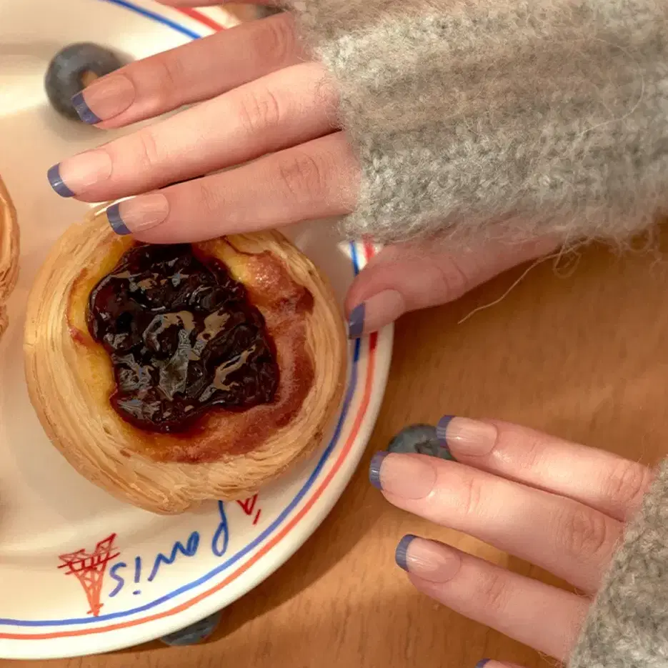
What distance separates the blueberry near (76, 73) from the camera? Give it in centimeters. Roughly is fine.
27
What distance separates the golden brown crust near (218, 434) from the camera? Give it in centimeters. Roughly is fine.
26
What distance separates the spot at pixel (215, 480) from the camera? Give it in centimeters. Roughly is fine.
26
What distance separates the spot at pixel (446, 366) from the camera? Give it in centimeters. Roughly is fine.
29
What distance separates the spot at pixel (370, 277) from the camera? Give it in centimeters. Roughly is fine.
27
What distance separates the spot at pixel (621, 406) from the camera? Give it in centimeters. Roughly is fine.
28
